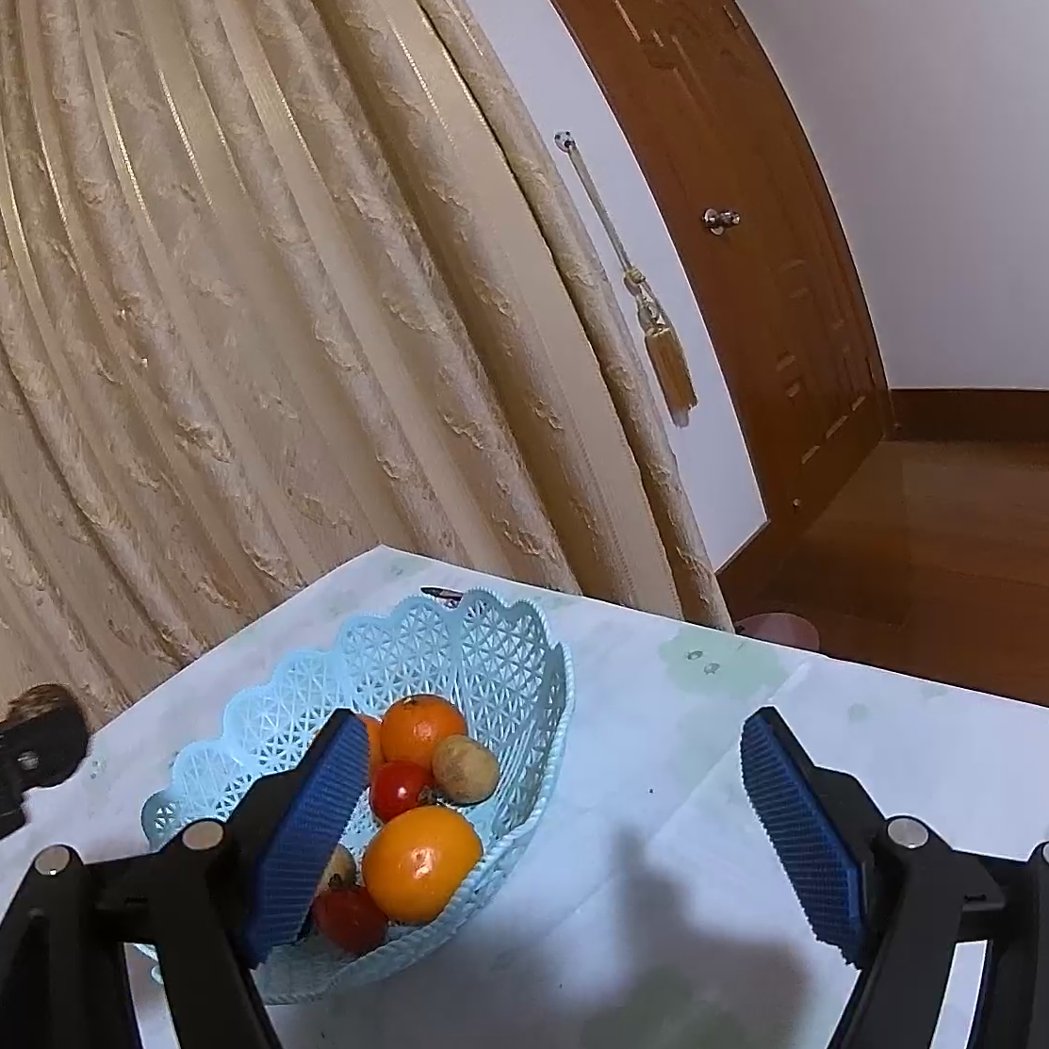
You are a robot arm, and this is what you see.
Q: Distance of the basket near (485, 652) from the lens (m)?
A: 0.257 meters
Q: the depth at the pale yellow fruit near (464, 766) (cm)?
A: 20.8 centimeters
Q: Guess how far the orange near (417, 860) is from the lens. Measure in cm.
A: 16.2 centimeters
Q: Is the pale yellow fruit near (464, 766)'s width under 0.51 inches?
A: no
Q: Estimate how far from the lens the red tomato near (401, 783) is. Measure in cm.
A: 20.8 centimeters
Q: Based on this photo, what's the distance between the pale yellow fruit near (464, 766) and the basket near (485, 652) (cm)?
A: 6.2 centimeters
